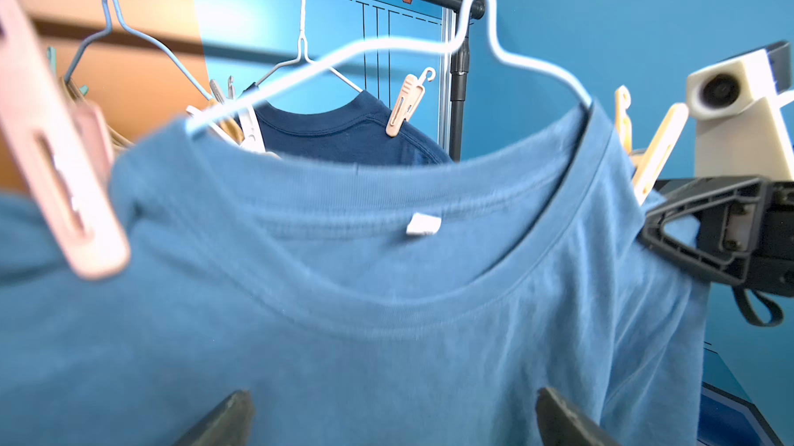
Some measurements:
Input: After the slim pink clothespin seen at x=64, y=159 and the beige-pink clothespin seen at x=413, y=91 trade places, the beige-pink clothespin seen at x=413, y=91 ends up on which side of where it started in the image, right or left?
Output: left
Input: If the robot shifts sideways to the camera's right, does it go toward or away from the slim pink clothespin seen at x=64, y=159?
Output: away from
Input: If the camera faces along -z, as in OpenGL, which would have the larger z coordinate, the slim pink clothespin seen at x=64, y=159 or the beige-pink clothespin seen at x=413, y=91?
Output: the slim pink clothespin
Input: Which of the beige-pink clothespin seen at x=413, y=91 or the slim pink clothespin seen at x=64, y=159 could a straight wire from the camera reach using the shorter length?
Output: the slim pink clothespin
